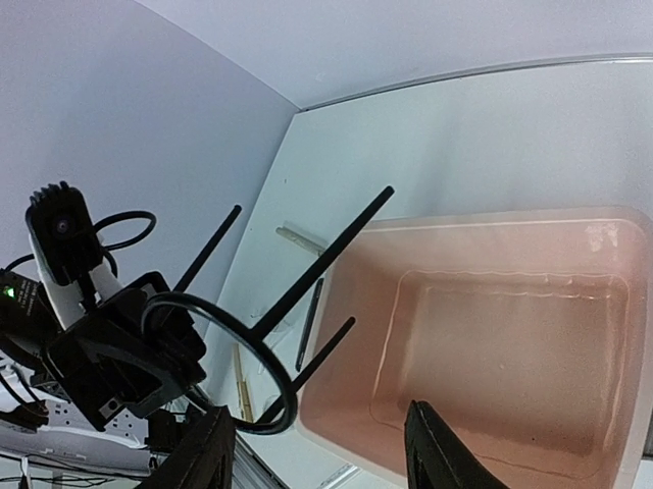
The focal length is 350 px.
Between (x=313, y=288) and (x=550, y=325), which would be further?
(x=313, y=288)

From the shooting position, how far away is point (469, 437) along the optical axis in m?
0.31

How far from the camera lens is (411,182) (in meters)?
0.50

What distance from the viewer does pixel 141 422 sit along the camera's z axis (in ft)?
1.63

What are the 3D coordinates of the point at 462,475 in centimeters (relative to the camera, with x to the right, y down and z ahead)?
(2.9, 4.7, 5.7)

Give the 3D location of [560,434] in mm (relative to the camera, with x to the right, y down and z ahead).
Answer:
(230, 181, 245)

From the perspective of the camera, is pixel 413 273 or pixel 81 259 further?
pixel 413 273

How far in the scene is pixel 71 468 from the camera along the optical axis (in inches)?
22.82

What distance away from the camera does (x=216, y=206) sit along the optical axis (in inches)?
30.89

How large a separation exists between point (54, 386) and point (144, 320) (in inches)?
8.80

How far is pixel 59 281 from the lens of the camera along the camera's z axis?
16.2 centimetres

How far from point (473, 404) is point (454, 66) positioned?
512mm

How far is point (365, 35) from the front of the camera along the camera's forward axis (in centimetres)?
52.4

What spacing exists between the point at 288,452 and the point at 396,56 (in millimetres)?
686

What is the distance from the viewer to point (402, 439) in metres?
0.30

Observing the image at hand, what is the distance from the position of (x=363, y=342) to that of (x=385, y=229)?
129 mm
